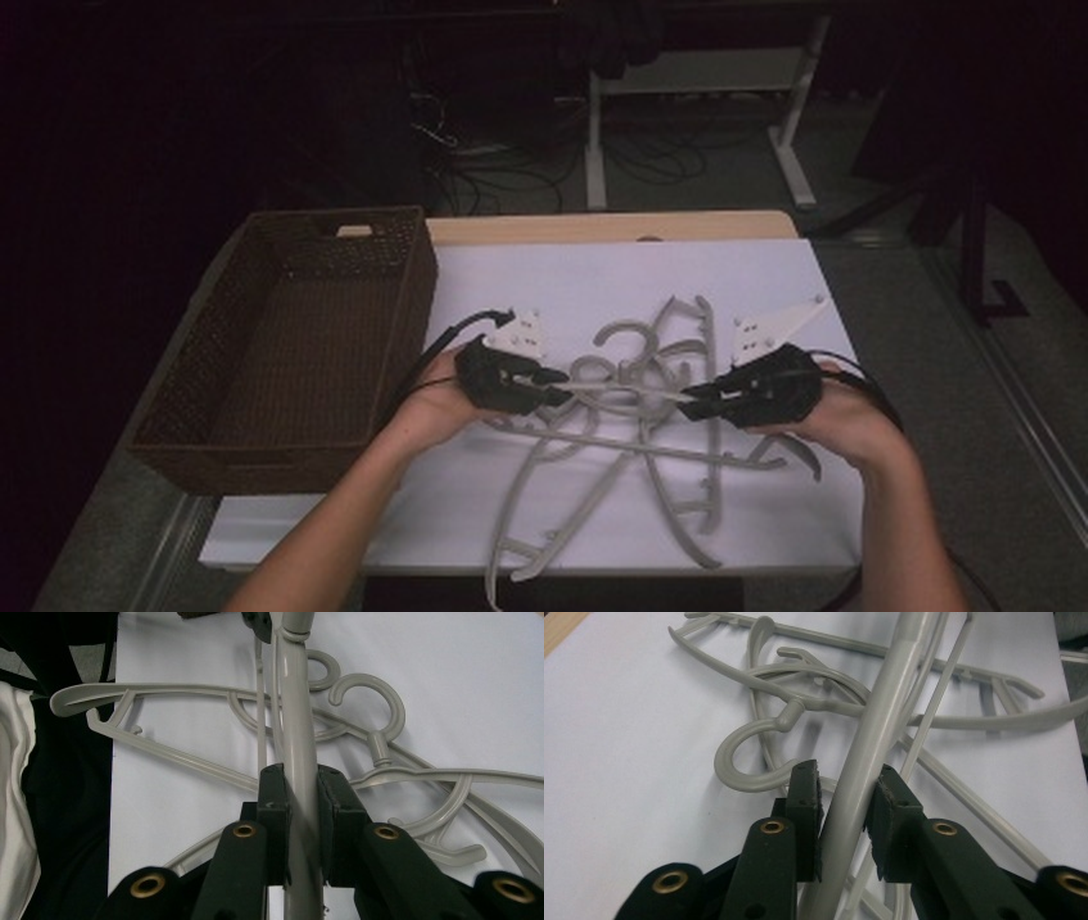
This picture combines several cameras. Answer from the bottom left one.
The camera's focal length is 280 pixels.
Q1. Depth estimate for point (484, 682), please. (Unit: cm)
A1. 28.4 centimeters.

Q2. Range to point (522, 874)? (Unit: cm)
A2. 18.9 centimeters.

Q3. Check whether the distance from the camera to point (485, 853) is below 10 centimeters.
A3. No.

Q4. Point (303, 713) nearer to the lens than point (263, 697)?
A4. Yes.

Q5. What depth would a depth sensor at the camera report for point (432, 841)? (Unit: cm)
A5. 19.0 centimeters.

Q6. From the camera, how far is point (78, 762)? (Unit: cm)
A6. 32.3 centimeters.

